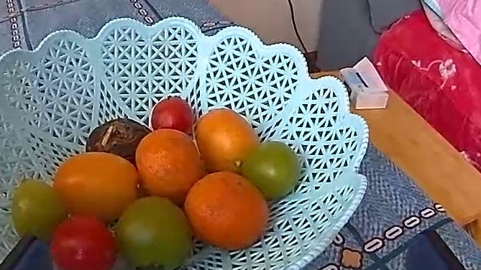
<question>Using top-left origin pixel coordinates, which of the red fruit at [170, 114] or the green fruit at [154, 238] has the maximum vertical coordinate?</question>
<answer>The green fruit</answer>
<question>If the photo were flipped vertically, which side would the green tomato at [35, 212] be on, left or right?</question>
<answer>Left</answer>
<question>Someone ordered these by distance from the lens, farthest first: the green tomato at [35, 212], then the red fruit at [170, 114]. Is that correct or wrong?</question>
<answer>Wrong</answer>
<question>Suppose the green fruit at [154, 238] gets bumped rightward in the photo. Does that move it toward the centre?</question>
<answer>Yes</answer>
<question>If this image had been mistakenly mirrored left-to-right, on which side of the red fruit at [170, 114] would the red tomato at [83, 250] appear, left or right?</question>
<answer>Right</answer>
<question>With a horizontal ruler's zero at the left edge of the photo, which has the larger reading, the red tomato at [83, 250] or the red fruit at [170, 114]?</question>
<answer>The red fruit</answer>
